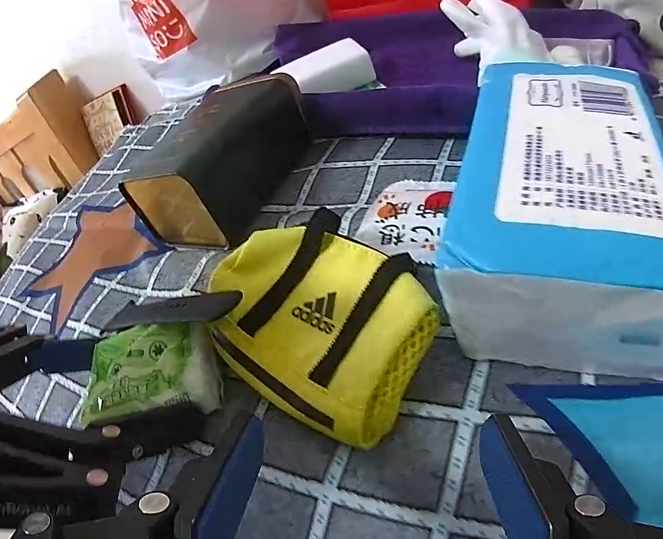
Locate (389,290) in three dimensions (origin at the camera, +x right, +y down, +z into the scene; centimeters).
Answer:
(2.2, 0.8, 16.1)

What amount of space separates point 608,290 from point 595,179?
0.150 ft

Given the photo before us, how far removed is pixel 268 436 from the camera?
0.17 metres

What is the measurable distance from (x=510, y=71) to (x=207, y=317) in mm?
191

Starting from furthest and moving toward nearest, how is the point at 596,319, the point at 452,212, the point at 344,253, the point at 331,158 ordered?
the point at 331,158 > the point at 344,253 > the point at 452,212 > the point at 596,319

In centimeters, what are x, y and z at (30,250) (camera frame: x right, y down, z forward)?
(-33.8, -3.0, 39.0)

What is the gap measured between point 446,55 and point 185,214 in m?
0.28

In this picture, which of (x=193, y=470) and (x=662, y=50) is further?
(x=662, y=50)

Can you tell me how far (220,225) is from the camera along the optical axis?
9.81 inches

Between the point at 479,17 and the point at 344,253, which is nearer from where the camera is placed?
the point at 344,253

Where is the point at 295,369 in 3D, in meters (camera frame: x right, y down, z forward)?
(-0.014, 0.037, 0.158)

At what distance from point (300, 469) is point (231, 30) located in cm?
46.0

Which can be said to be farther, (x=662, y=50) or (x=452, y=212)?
(x=662, y=50)

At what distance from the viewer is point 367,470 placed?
14.2cm

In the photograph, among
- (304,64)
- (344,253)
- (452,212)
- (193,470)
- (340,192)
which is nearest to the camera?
(193,470)

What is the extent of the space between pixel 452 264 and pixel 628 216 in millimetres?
61

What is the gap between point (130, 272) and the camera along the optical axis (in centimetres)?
28.8

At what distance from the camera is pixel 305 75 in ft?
1.06

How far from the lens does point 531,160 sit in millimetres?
142

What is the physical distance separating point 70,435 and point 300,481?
0.289 ft

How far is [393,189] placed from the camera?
23.7 cm

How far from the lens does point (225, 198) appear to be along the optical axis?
9.80 inches

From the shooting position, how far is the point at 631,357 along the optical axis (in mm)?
120
